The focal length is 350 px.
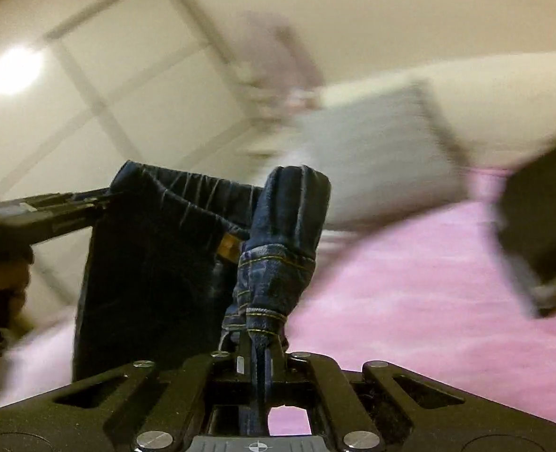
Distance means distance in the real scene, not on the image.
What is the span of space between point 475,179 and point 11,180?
204.6cm

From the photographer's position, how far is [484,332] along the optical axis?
1.565 ft

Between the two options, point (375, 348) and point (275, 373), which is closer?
point (275, 373)

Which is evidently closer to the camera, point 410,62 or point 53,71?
point 410,62

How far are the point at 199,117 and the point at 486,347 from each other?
174.6 cm

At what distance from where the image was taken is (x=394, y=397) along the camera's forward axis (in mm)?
68

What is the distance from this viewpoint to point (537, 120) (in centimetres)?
56.9

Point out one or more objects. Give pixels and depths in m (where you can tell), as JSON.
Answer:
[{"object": "pink bedspread", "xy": [424, 305], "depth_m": 0.603}, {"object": "jeans", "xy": [145, 267]}, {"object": "grey pillow", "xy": [381, 154]}]

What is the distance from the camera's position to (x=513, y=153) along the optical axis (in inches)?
24.44

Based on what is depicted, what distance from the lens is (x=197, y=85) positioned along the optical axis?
178.8cm

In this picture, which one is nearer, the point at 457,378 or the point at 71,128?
the point at 457,378

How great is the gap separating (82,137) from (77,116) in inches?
4.78

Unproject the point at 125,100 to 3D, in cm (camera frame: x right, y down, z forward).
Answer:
(-79.7, -68.1, 166.2)

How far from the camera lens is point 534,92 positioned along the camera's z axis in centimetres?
56.7

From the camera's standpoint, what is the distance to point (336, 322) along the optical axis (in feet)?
2.29

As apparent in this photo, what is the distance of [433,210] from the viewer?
31.17 inches

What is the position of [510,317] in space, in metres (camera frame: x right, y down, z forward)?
(0.379, 0.139, 0.464)

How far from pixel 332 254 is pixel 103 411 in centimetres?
77.4
